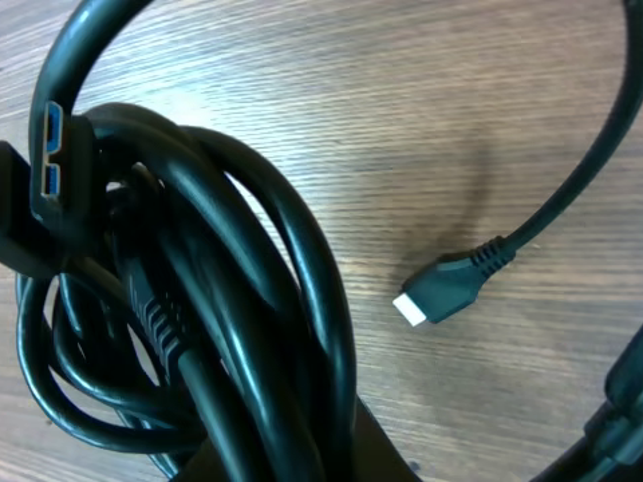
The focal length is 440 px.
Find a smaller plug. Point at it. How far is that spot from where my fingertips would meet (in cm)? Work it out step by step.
Where the fingertips would meet: at (301, 399), depth ≈ 9.5 cm
Smaller plug: at (438, 292), depth ≈ 17.0 cm
Ahead = object depth - fingertip depth = 17.0 - 9.5 = 7.5 cm
Right of the fingertips ≈ 5.3 cm
Down from the fingertips ≈ -1.4 cm
Distance = sqrt(ahead^2 + right^2 + down^2) = sqrt(7.5^2 + 5.3^2 + (-1.4)^2) = 9.3 cm
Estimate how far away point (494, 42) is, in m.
0.16
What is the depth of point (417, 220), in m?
0.18
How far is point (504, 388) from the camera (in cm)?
17.2
